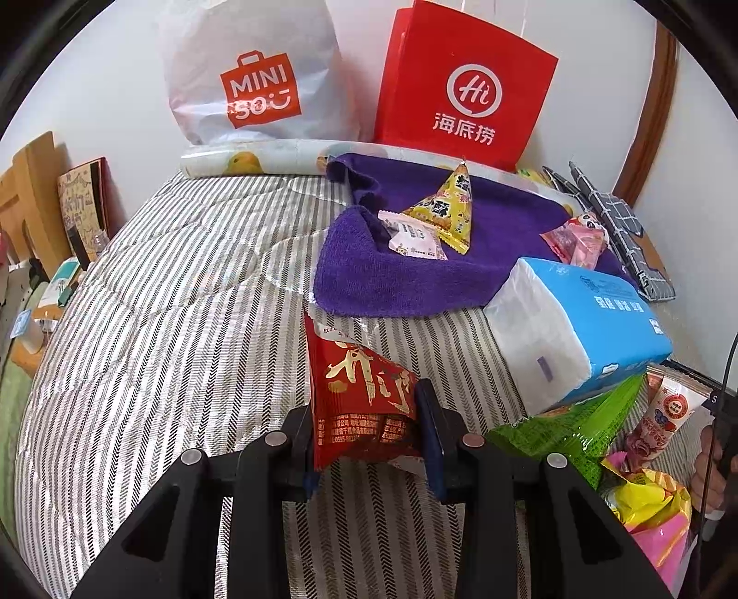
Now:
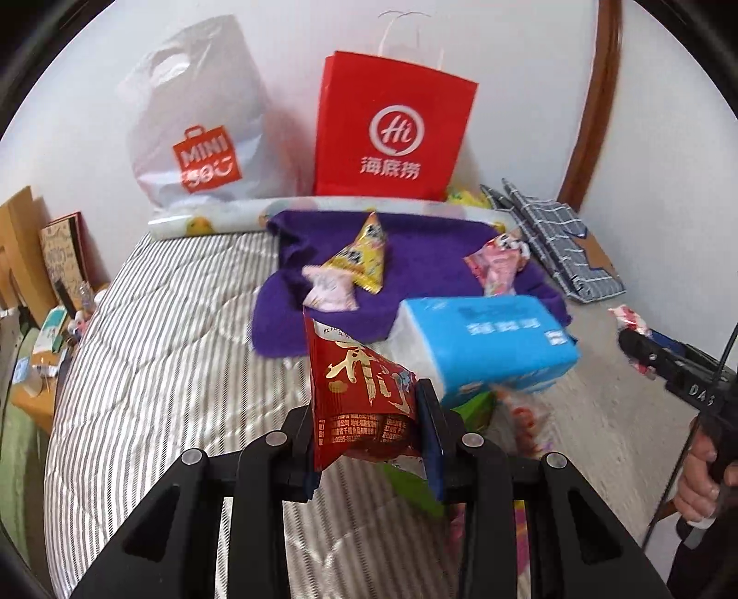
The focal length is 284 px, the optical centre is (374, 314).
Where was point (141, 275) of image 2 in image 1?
[166, 211]
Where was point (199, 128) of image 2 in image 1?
[256, 54]
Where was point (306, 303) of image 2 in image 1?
[391, 248]
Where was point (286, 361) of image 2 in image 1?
[362, 320]
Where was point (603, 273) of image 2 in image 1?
[658, 274]
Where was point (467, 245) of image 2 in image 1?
[540, 223]
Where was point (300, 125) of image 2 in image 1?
[363, 76]
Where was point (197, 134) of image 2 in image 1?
[253, 61]
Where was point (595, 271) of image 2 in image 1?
[653, 271]
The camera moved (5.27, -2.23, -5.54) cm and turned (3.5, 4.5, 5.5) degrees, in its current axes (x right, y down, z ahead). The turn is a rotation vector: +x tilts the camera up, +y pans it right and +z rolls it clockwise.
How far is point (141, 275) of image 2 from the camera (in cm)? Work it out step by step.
In image 1: (166, 211)
Lens distortion: too large to triangulate
Depth ≈ 26.6 cm
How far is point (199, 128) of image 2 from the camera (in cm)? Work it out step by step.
In image 1: (256, 54)
Lens distortion: too large to triangulate
Depth ≈ 25.3 cm
